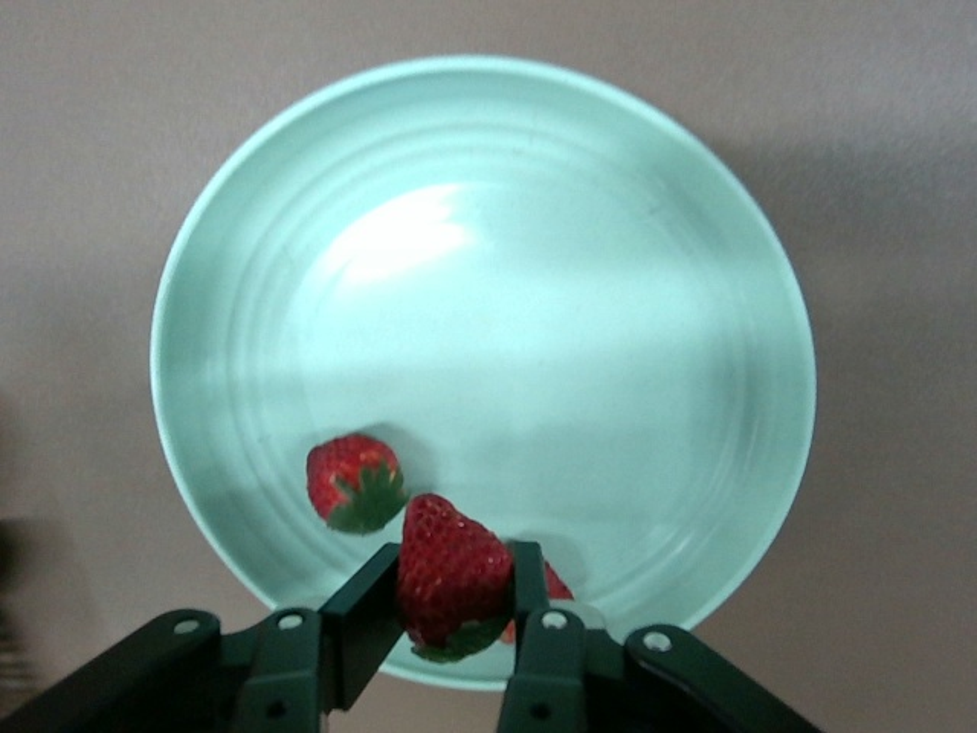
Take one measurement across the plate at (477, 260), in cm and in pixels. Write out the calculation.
True size ≈ 19.1 cm
Opposite edges: (155, 311), (813, 370)
Size in pixels = √((813 − 155)² + (370 − 311)²) = 661 px
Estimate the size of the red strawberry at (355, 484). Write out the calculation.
True size ≈ 3.1 cm
Opposite edges: (342, 437), (368, 532)
Size in pixels = √((368 − 342)² + (532 − 437)²) = 98 px
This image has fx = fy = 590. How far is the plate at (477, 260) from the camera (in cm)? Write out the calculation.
Depth = focal length × true size / size in pixels = 590 × 19.1 / 661 = 17.0 cm
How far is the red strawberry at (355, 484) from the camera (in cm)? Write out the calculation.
Depth = focal length × true size / size in pixels = 590 × 3.1 / 98 = 18.7 cm
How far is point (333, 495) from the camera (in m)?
0.18
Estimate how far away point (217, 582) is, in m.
0.24
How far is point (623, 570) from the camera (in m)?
0.20
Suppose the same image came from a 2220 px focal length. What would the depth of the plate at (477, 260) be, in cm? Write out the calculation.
Depth = focal length × true size / size in pixels = 2220 × 19.1 / 661 = 64.1 cm
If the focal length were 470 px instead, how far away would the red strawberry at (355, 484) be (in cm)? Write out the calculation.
Depth = focal length × true size / size in pixels = 470 × 3.1 / 98 = 14.9 cm
